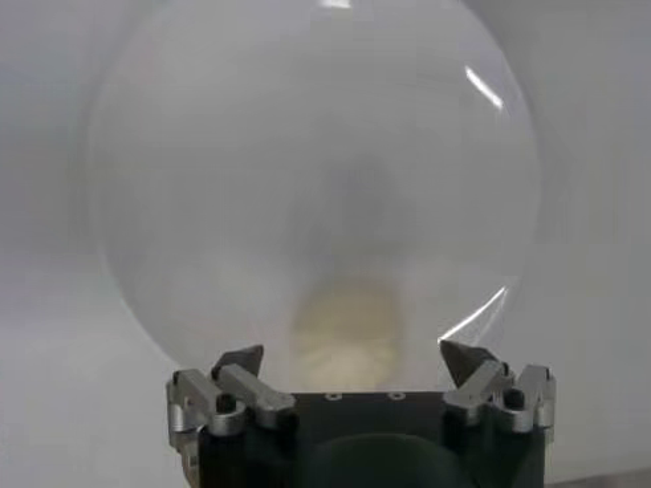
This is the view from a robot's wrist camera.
Estimate how far from the lens point <41, 399> is. (in meters) Leave out the unit.
Answer:
0.290
As seen in the photo, which lies farther from the camera: point <560, 328> or point <310, 154>?
Answer:
point <560, 328>
Could you check which is nearer to the camera, point <318, 49> or point <649, 72>?
Answer:
point <318, 49>
Estimate how far from the lens point <62, 463> is. (in meters) Leave out the unit.
Answer:
0.295
Measure how far point <318, 49> and the bun at <348, 325> are from each other. (in meters) Leave out the unit.
Answer:
0.197
Estimate how far from the lens the bun at <348, 325> is. (in meters) Leave out the unit.
Answer:
0.325
Give the depth of point <639, 157> relative to the camera. (in meters) Leave out the unit.
Answer:
0.371
Find the real distance, not the image one, between point <639, 157> and point <41, 399>. (in meters) Leave out the unit.
Answer:
0.502
